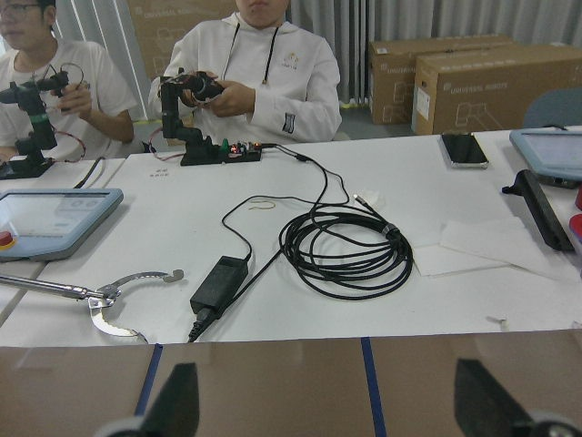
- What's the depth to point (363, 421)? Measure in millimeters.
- The camera is 394 mm from point (363, 421).
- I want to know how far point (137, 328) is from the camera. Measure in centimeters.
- Point (137, 328) sits about 61.1 cm away.
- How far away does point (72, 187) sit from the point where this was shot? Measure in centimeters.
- Close to 97.1 cm.
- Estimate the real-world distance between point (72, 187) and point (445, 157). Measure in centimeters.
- 85.7 cm or so.
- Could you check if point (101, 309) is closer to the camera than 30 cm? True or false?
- False
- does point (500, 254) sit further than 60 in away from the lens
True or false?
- False
